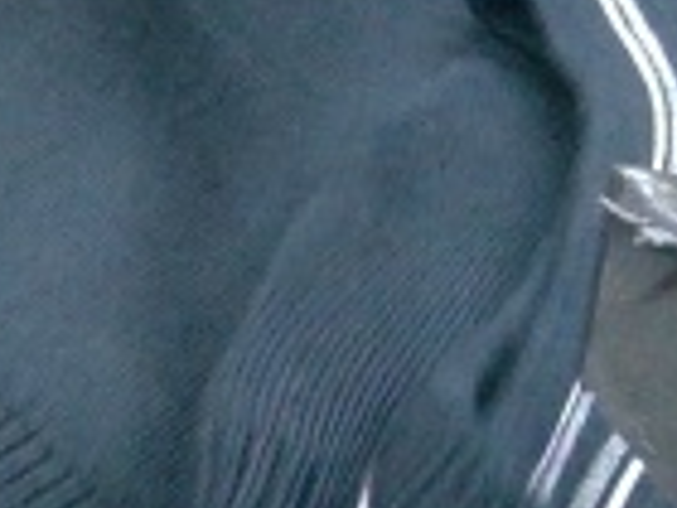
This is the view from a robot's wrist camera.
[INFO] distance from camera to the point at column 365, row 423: 184 millimeters
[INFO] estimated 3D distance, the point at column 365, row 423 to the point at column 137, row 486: 40 millimeters
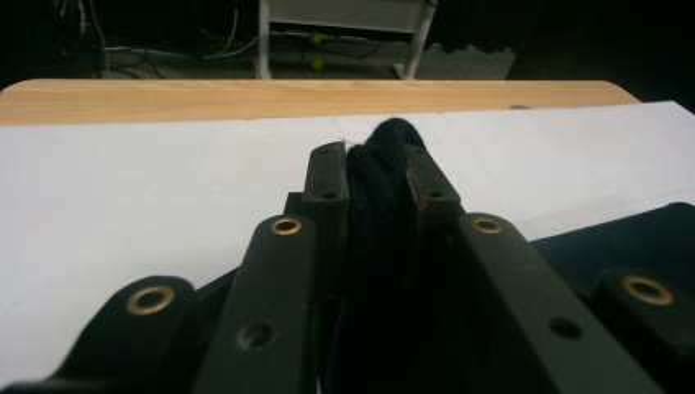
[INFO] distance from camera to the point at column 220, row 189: 253 millimeters
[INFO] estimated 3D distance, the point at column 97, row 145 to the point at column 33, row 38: 1218 millimeters
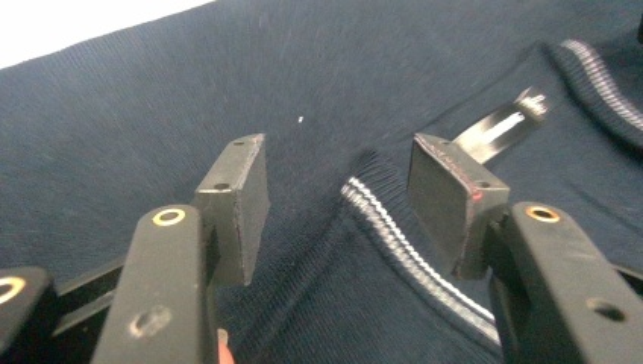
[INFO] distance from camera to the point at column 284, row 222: 129 millimeters
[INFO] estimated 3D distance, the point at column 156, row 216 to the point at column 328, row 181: 77 millimeters
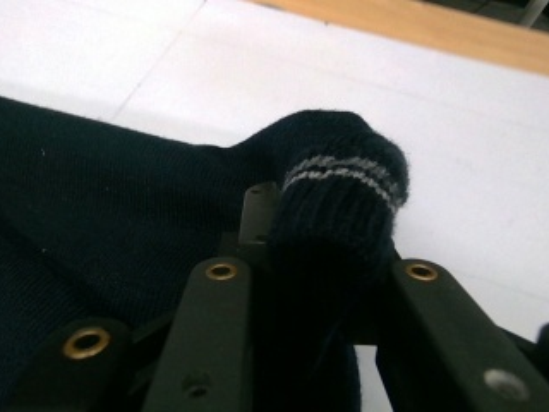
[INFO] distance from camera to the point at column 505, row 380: 49 millimeters
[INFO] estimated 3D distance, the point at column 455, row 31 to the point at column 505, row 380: 296 millimeters
